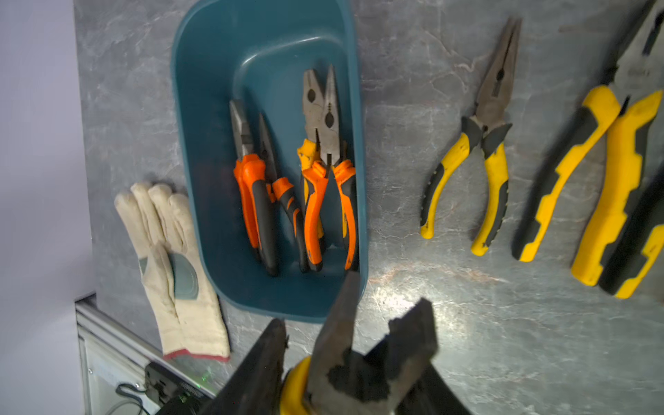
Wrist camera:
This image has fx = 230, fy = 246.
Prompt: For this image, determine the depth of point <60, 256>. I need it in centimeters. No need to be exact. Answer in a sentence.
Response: Seen from the camera, point <60, 256> lies at a depth of 42 cm.

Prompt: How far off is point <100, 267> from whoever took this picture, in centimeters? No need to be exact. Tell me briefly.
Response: Point <100, 267> has a depth from the camera of 42 cm.

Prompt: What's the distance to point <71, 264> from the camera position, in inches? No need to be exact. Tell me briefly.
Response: Point <71, 264> sits 17 in from the camera.

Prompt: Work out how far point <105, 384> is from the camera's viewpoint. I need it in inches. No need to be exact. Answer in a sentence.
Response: From where the picture was taken, point <105, 384> is about 19 in away.

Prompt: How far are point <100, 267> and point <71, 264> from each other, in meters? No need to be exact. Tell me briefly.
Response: The distance of point <100, 267> from point <71, 264> is about 0.08 m.

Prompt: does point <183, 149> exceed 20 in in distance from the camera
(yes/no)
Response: no

